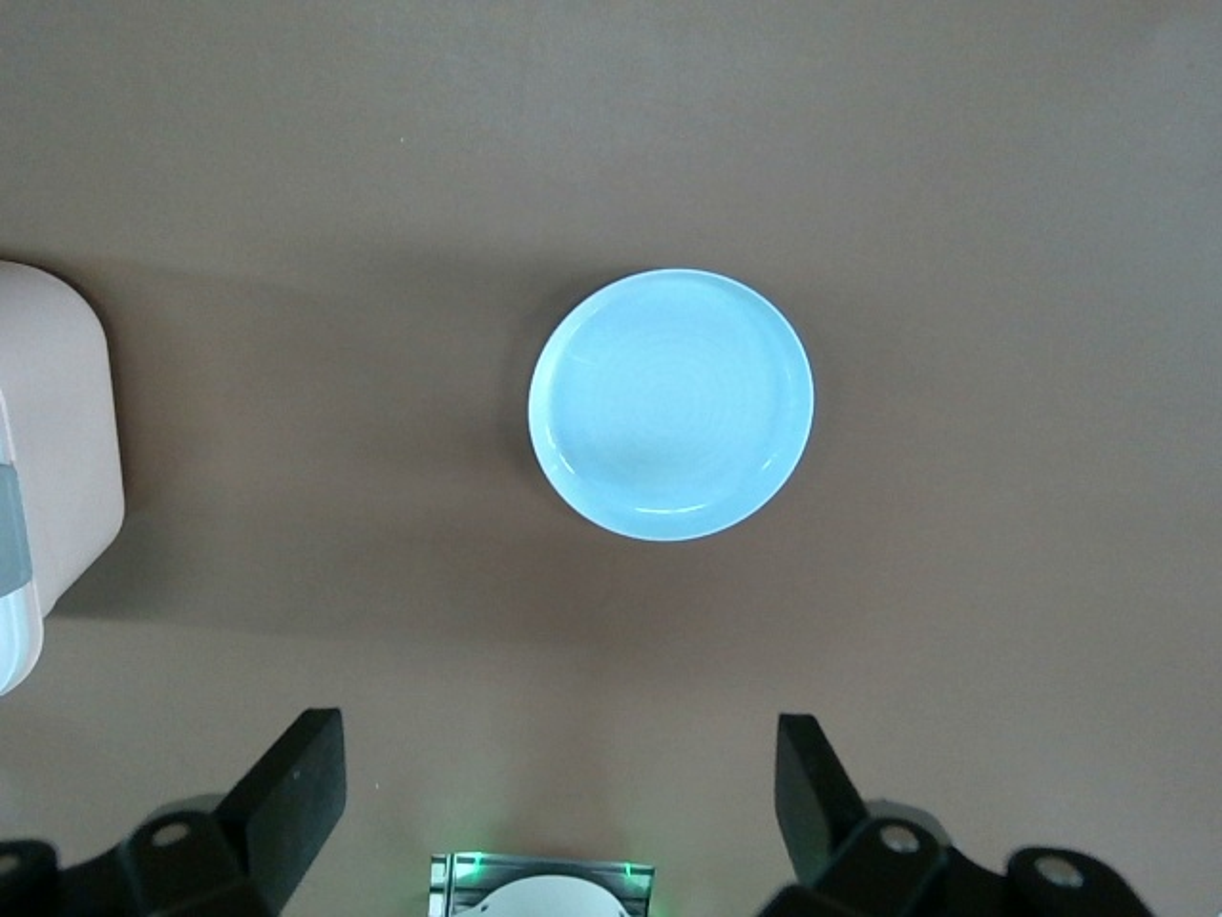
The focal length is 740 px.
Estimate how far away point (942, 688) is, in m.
0.601
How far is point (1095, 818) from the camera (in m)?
0.670
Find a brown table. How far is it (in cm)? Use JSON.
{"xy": [955, 153], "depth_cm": 44.2}
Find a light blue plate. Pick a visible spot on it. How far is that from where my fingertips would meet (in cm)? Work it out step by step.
Where the fingertips would meet: at (567, 731), depth ≈ 16.4 cm
Light blue plate: at (673, 402), depth ≈ 49.1 cm
Forward = object depth - fingertip depth = 49.1 - 16.4 = 32.7 cm
Right of the fingertips ≈ 4.8 cm
Down from the fingertips ≈ -9.9 cm
Total distance = sqrt(forward^2 + right^2 + down^2) = sqrt(32.7^2 + 4.8^2 + (-9.9)^2) = 34.5 cm
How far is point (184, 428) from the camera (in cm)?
48.3
